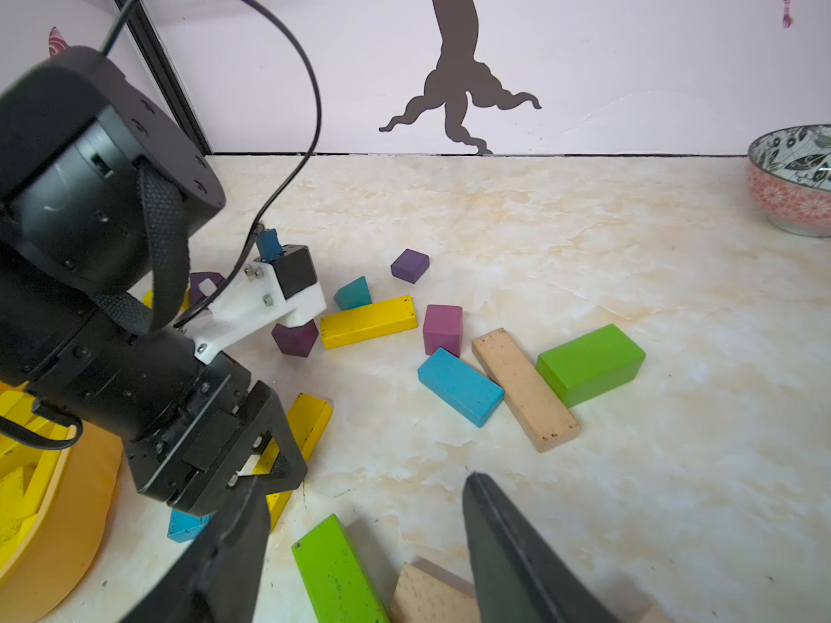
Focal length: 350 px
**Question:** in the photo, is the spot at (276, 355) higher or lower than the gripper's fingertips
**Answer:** In the photo, the spot at (276, 355) appears higher than the gripper's fingertips.

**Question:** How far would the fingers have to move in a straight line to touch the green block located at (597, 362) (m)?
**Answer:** I'd put it at 0.214 m.

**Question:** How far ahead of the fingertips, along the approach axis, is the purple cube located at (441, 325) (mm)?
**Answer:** 185 mm forward.

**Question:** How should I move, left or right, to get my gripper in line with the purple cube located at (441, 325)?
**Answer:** The purple cube located at (441, 325)? right.

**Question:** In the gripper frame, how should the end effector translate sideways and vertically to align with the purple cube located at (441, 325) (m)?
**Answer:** Move the gripper 0.061 m right and 0.057 m down.

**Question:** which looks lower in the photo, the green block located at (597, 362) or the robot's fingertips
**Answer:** In the photo, the robot's fingertips appear lower than the green block located at (597, 362).

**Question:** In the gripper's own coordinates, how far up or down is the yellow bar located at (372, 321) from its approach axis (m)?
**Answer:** The up/down offset of the yellow bar located at (372, 321) from the tool axis, in the tool frame, is 0.074 m down.

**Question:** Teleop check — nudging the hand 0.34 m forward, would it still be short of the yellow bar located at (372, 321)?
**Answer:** No

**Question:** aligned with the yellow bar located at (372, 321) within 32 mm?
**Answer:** No

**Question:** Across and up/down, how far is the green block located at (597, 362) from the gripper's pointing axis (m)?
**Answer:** You'd move 0.158 m right and 0.054 m down.

